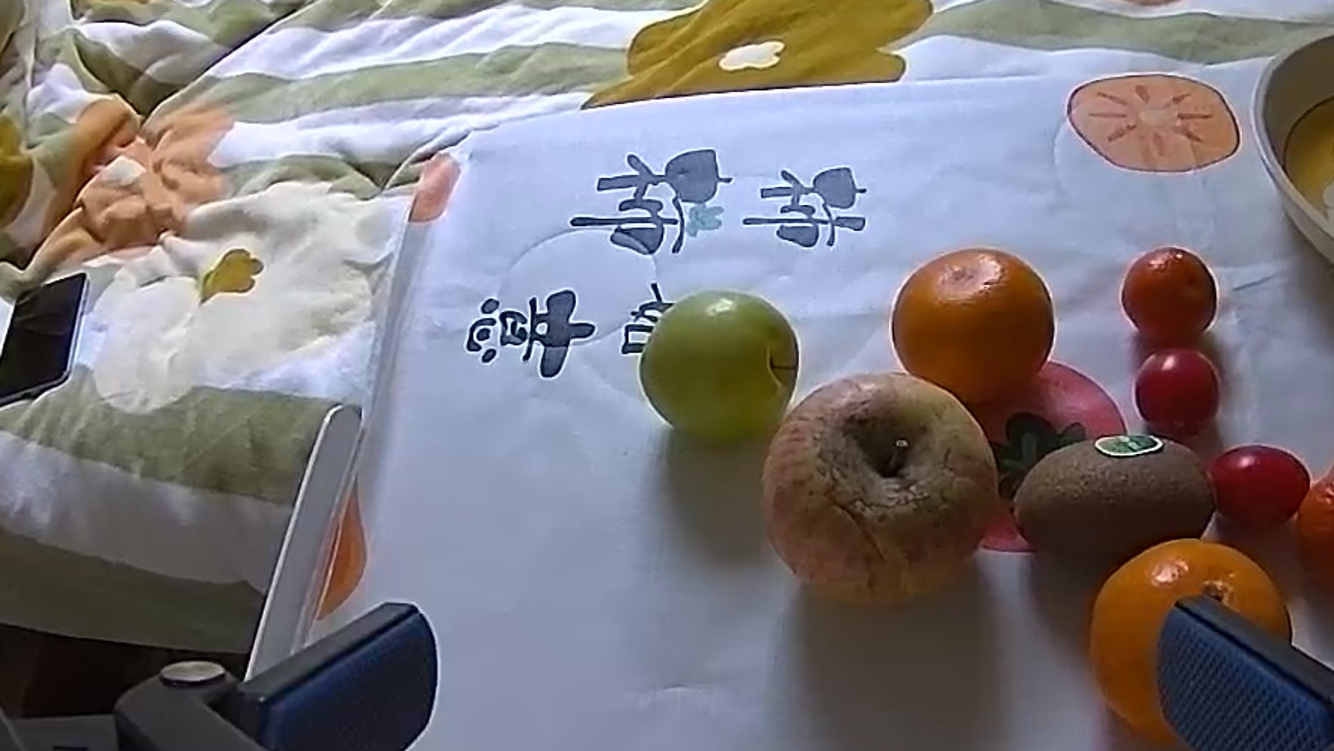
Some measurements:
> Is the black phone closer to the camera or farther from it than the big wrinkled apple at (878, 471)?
farther
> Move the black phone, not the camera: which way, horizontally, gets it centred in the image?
right
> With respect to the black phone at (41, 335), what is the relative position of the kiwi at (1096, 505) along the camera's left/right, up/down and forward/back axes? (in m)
0.712 m to the right, then 0.065 m down, then 0.435 m back
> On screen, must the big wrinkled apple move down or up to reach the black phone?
up
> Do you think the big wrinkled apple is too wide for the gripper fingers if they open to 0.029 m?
yes
